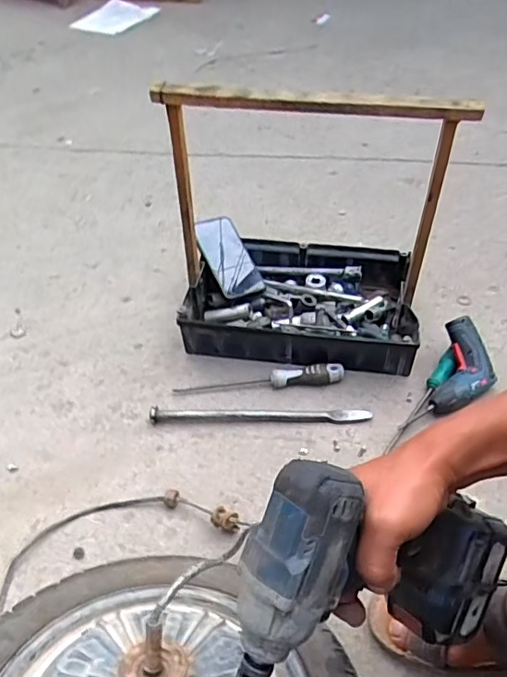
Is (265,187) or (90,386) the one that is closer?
(90,386)

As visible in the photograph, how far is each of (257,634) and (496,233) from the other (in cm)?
95.4

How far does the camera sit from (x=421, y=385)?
0.828 m

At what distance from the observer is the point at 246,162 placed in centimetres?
122.9

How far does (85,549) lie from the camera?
67.0cm

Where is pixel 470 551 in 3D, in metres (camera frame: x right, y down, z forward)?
(0.171, 0.168, 0.409)

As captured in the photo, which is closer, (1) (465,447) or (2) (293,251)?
(1) (465,447)

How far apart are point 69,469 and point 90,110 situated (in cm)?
91.8

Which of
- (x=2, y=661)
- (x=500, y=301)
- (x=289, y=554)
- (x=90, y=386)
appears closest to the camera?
(x=289, y=554)

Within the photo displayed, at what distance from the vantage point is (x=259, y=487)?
734 mm

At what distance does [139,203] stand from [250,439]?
0.604 metres

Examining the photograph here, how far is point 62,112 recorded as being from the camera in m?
1.325

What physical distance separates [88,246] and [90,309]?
0.558 ft

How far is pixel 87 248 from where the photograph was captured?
106.9 centimetres

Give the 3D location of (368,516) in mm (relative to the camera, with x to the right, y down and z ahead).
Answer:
(76, 118, 350)

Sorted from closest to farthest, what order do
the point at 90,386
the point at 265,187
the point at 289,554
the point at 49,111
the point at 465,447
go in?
the point at 289,554, the point at 465,447, the point at 90,386, the point at 265,187, the point at 49,111

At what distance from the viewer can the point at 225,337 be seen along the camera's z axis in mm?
844

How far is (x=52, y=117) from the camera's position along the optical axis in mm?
1313

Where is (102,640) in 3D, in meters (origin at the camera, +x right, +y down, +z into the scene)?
(-0.137, 0.273, 0.481)

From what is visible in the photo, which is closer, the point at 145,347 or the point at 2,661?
the point at 2,661

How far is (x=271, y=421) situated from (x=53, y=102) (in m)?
1.019

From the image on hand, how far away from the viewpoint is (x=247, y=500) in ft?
2.350

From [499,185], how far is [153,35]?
0.916 m
